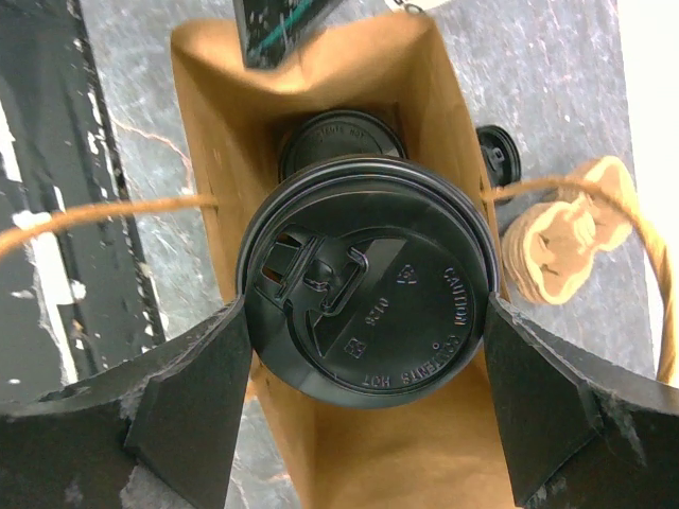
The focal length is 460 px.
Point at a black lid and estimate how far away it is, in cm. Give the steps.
Position in the image: (368, 269)
Edge pixels: (326, 400), (403, 161)
Span in pixels = √((403 - 326)² + (400 - 161)²) = 251 px
Actual span ≈ 8.1 cm
Distance = focal length · actual span / span in pixels = 460 · 8.1 / 251 = 14.8 cm
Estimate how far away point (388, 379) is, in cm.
14.9
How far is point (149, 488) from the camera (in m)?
0.08
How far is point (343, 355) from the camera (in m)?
0.15
